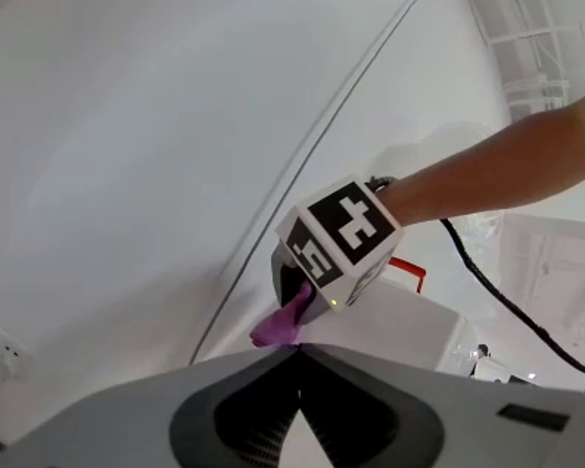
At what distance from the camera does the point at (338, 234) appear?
Estimated at 0.145 m.
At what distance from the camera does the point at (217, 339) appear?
Estimated at 0.365 m.
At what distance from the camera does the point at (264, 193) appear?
Estimated at 0.376 m.
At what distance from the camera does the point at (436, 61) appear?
Estimated at 0.632 m.
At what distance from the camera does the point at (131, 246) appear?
Estimated at 0.281 m.
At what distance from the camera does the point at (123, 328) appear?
Estimated at 0.282 m.
